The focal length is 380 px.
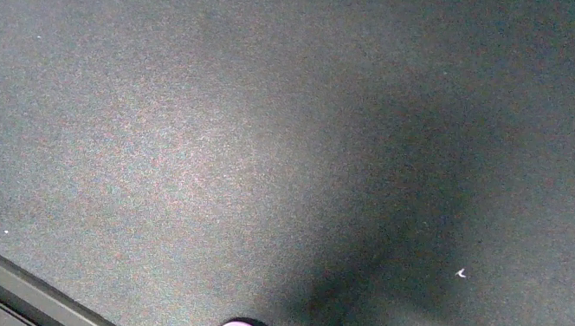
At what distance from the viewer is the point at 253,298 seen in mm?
108

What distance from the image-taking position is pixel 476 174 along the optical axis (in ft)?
0.287

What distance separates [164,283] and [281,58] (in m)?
0.076

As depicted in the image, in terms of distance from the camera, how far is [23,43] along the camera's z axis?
10.4 cm

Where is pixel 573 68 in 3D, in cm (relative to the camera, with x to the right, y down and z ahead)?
(5.7, -1.9, 7.9)

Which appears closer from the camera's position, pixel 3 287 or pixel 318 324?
pixel 318 324

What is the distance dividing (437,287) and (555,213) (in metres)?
0.031

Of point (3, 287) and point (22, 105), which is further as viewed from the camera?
point (3, 287)

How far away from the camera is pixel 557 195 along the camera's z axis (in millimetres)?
85

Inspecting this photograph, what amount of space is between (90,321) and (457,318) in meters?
0.115

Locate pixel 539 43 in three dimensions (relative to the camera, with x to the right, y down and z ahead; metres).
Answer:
(0.050, -0.024, 0.080)

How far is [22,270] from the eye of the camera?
126 mm

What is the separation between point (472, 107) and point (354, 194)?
0.105ft

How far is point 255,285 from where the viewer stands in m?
0.106

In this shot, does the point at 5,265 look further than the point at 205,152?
Yes

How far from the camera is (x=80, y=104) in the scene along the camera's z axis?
0.105 metres

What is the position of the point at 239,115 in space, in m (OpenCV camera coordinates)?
(-0.013, -0.012, 0.096)

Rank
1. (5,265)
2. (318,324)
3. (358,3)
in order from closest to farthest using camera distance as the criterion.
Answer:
(358,3) → (318,324) → (5,265)

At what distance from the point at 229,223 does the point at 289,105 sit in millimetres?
37

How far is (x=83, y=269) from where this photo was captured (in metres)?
0.119

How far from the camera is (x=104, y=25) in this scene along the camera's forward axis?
98 mm

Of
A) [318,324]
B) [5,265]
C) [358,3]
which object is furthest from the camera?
[5,265]
